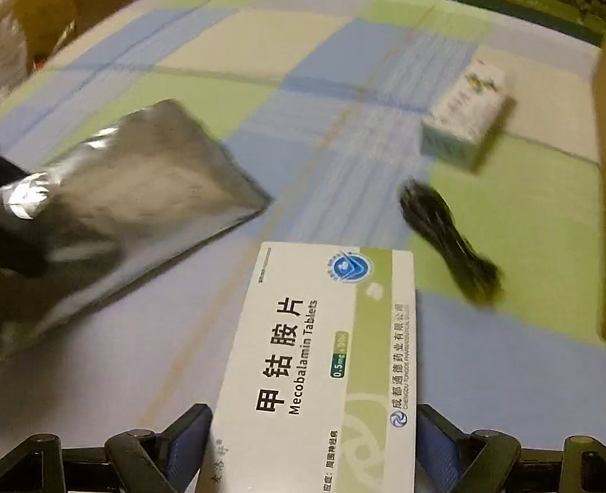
Operator: Could you figure out which of the point at (127, 355) and the white Mecobalamin tablet box seen at (325, 371) is farther away?
Robot: the point at (127, 355)
Operator: Do you think the small white carton seen at (467, 109) or the checked tablecloth seen at (255, 56) is closer to the camera?
Robot: the small white carton
Operator: distance from the white Mecobalamin tablet box seen at (325, 371) to the checked tablecloth seen at (255, 56)? (Unit: meters) A rough figure will do.
Robot: 0.35 m
Operator: Quick one: depth of the point at (284, 245)? (Unit: meters) A rough figure will do.
Robot: 0.17 m
Operator: is the point at (257, 45) nearer to camera compared to the point at (261, 299)
Robot: no
Operator: Say which is more distant from the camera: the point at (49, 343) or the point at (40, 122).
Robot: the point at (40, 122)
